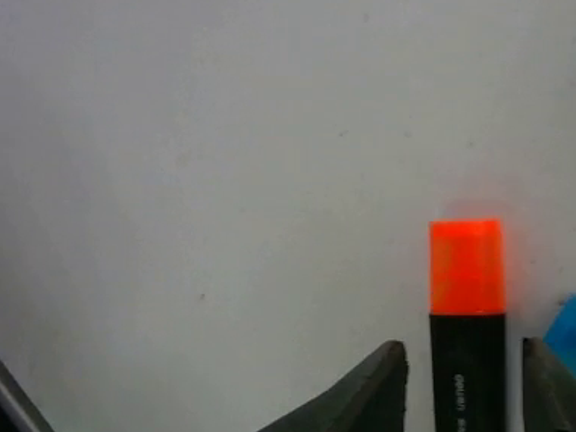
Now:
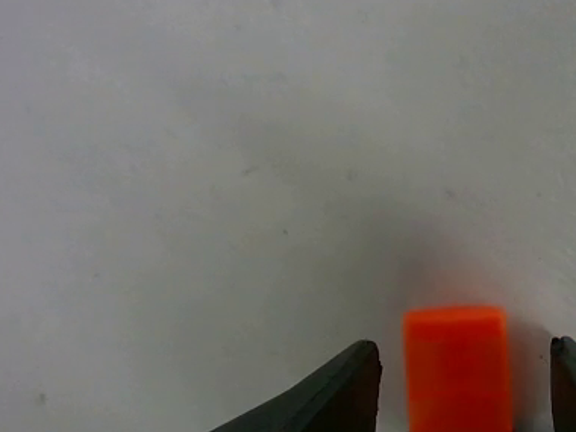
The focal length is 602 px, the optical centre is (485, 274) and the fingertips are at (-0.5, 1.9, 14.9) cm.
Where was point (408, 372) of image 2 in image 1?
[431, 263]
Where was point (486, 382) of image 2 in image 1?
[487, 271]
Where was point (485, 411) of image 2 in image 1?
[485, 291]
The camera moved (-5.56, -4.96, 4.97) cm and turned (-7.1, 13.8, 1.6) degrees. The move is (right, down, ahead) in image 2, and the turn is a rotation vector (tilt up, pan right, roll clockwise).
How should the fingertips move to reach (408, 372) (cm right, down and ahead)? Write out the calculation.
Same point in image 1: (431, 263)
Lens distortion: small
Without the rotation = (431, 263) rotated by (7.1, -13.8, -1.6) degrees = (276, 189)
Disparity in y = 189 - 372 = -183 px
Pixels from centre = 189 - 274 = -85 px
Depth = (focal length · move down - pixels from centre · move ahead) / disparity = (602 · (-4.96) - (-85) · 4.97) / (-183) = (-2985.92 - (-422.45)) / (-183) = -2563.47 / (-183) = 14.0 cm
Right of the camera = (x - centre x) · depth / focal length = (408 - 485) · 14.0 / 602 = -1.8 cm
Down from the camera = (y - centre y) · depth / focal length = (372 - 274) · 14.0 / 602 = 2.3 cm
From the fingertips = (right, down, depth) - fingertips = (-1.8, 2.3, 14.0) - (-0.5, 1.9, 14.9) = (-1.3, 0.4, -0.9) cm
Is that point where the fingertips would close? yes
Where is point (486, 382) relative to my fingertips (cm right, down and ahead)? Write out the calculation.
Same point in image 1: (487, 271)
Lens distortion: small
Without the rotation = (487, 271) rotated by (7.1, -13.8, -1.6) degrees = (337, 196)
Disparity in y = 196 - 382 = -186 px
Pixels from centre = 196 - 274 = -78 px
Depth = (focal length · move down - pixels from centre · move ahead) / disparity = (602 · (-4.96) - (-78) · 4.97) / (-186) = (-2985.92 - (-387.66)) / (-186) = -2598.26 / (-186) = 14.0 cm
Right of the camera = (x - centre x) · depth / focal length = (486 - 485) · 14.0 / 602 = 0.0 cm
Down from the camera = (y - centre y) · depth / focal length = (382 - 274) · 14.0 / 602 = 2.5 cm
From the fingertips = (right, down, depth) - fingertips = (0.0, 2.5, 14.0) - (-0.5, 1.9, 14.9) = (0.5, 0.6, -0.9) cm
Is that point where the fingertips would close? yes
